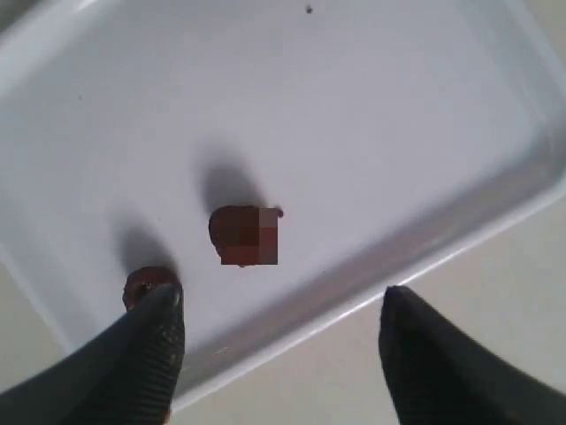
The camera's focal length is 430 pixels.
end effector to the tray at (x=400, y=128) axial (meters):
0.088
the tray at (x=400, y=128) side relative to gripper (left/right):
right
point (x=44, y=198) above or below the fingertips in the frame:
above
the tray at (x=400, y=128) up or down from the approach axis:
up
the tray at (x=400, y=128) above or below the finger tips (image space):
above
